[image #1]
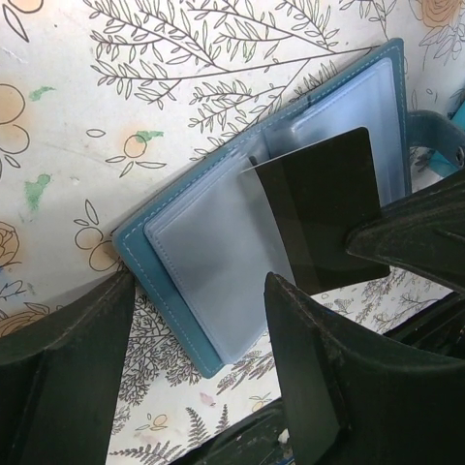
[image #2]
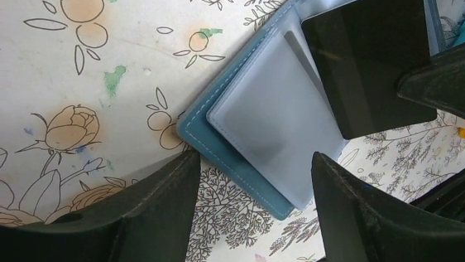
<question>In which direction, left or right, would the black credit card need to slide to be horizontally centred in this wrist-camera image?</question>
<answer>left</answer>
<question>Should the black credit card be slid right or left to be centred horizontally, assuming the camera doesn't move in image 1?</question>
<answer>left</answer>
